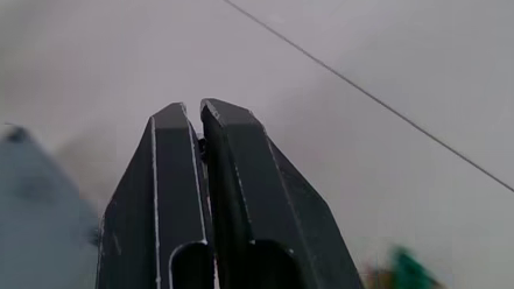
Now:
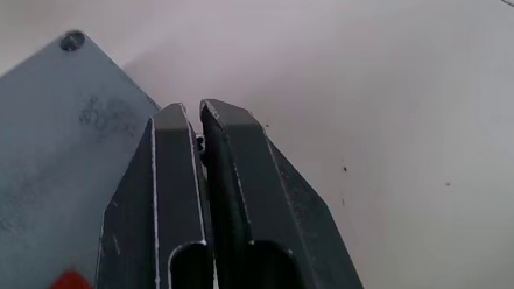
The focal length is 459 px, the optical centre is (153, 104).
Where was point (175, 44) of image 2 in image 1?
[101, 119]
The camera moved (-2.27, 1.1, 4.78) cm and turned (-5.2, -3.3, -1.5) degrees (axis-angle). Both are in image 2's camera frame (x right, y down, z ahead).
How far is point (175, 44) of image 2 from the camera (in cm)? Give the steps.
In image 1: (101, 119)
Lens distortion: small
Corrected for the turn = (101, 119) rotated by (5.2, 3.3, 1.5) degrees = (128, 76)
Shift in x = 128 - 175 = -47 px
Pixels from centre = 128 - 153 = -25 px
Depth = (focal length * move right - pixels from centre * move ahead) / shift = (459 * (-2.27) - (-25) * 4.78) / (-47) = (-1041.93 - (-119.5)) / (-47) = -922.43 / (-47) = 19.6 cm
